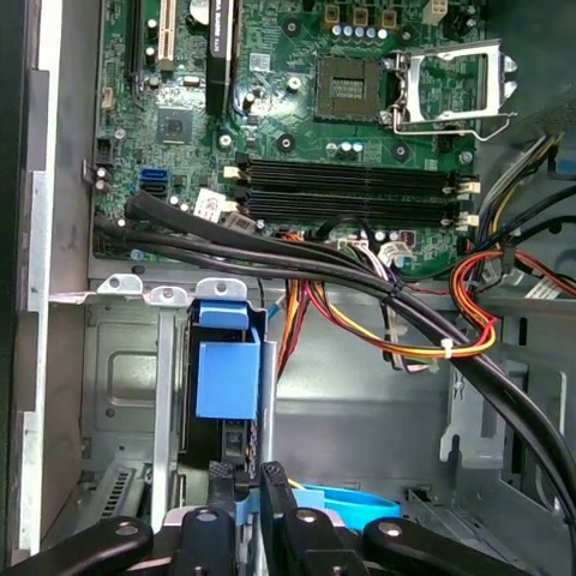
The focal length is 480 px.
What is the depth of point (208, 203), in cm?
23.2
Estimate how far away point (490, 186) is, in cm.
31.7
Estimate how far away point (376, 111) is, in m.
0.302
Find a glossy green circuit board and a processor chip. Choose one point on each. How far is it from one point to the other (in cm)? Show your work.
Glossy green circuit board: pixel (275, 57), depth ~ 30.2 cm
Processor chip: pixel (347, 81), depth ~ 30.2 cm
Offset across the image ~ 4.9 cm
Depth offset = 30.2 - 30.2 = 0.0 cm
Straight-line distance = sqrt(offset across the image**2 + depth offset**2) = sqrt(4.9**2 + 0.0**2) = 4.9 cm
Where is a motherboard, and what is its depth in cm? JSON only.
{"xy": [249, 111], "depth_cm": 30.0}
